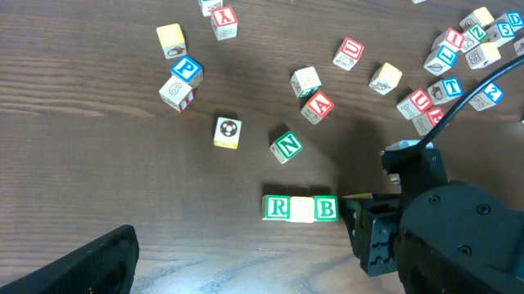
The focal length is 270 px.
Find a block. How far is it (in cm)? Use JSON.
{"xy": [169, 32], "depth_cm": 34.7}
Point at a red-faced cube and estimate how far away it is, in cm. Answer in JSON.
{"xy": [319, 105], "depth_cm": 35.7}
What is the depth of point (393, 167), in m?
0.25
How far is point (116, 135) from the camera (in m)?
0.34
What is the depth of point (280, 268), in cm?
32.8
